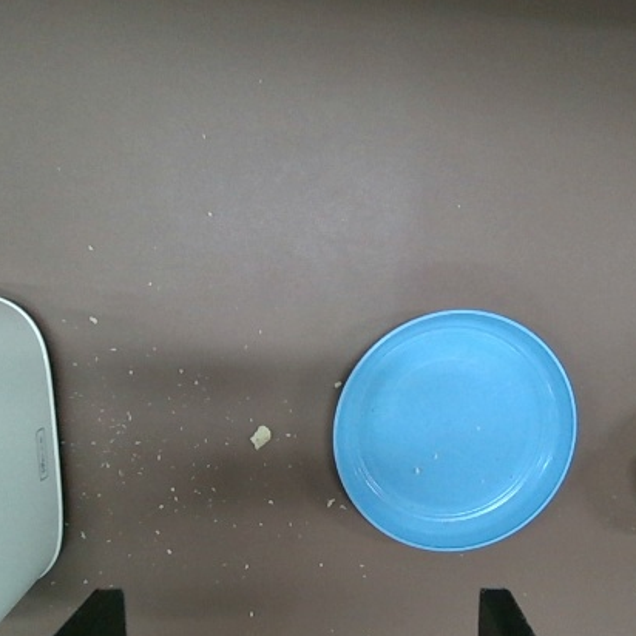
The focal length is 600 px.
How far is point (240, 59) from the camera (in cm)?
43.8
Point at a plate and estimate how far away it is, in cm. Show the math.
Location: (454, 423)
Endpoints: (334, 430), (575, 430)
Size in pixels = 575 - 334 = 241 px
Physical size: about 19.7 cm
Depth = focal length * physical size / size in pixels = 600 * 19.7 / 241 = 49.0 cm
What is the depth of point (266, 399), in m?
0.481
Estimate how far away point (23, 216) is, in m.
0.441
